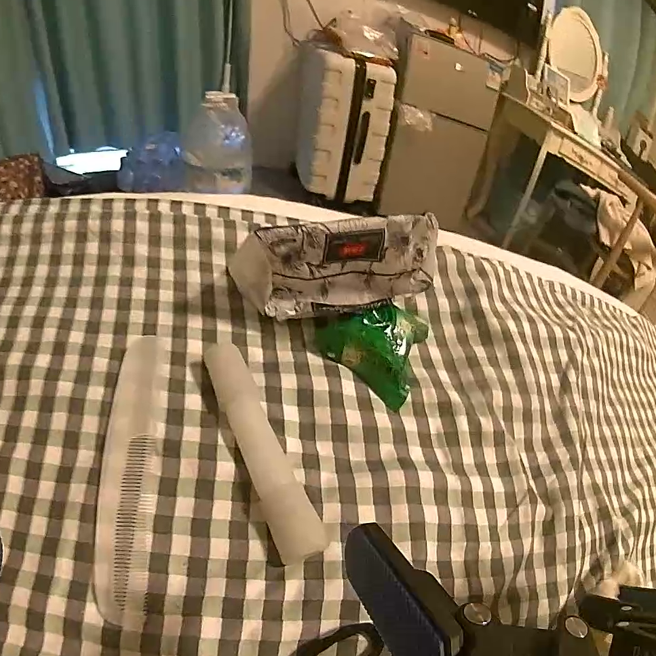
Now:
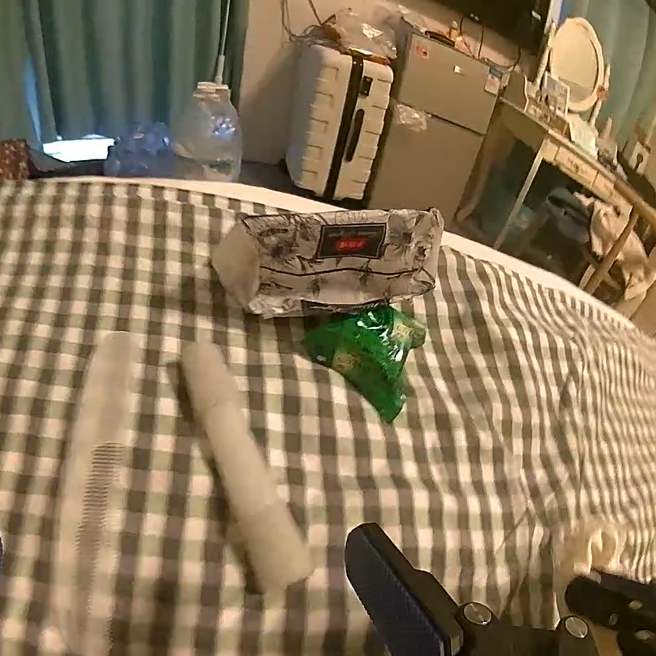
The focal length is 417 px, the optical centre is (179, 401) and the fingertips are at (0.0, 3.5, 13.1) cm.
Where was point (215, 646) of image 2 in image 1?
[241, 615]
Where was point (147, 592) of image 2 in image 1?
[180, 567]
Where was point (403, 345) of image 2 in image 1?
[406, 340]
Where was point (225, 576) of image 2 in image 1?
[250, 551]
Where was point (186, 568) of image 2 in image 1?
[214, 544]
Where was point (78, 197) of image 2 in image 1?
[102, 213]
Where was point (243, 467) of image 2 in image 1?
[263, 454]
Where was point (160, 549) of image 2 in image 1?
[191, 529]
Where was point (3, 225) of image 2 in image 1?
[32, 241]
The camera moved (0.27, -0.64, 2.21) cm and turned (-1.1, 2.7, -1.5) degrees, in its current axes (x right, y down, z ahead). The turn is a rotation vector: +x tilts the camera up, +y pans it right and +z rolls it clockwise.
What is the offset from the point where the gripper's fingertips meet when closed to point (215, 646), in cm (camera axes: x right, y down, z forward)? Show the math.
In image 1: (241, 615)
Lens distortion: too large to triangulate
Depth: about 14.6 cm
Right of the camera: about 1.5 cm
Down from the camera: about 9.8 cm
From the fingertips = (right, down, depth) - fingertips = (1.5, 9.8, 14.6) - (0.0, 3.5, 13.1) = (1.5, 6.3, 1.5) cm
Between the fingers? no
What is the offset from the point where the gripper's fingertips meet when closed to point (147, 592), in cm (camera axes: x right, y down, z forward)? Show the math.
In image 1: (180, 567)
Lens distortion: too large to triangulate
Depth: about 15.8 cm
Right of the camera: about -1.3 cm
Down from the camera: about 7.8 cm
From the fingertips = (right, down, depth) - fingertips = (-1.3, 7.8, 15.8) - (0.0, 3.5, 13.1) = (-1.3, 4.3, 2.7) cm
Between the fingers? no
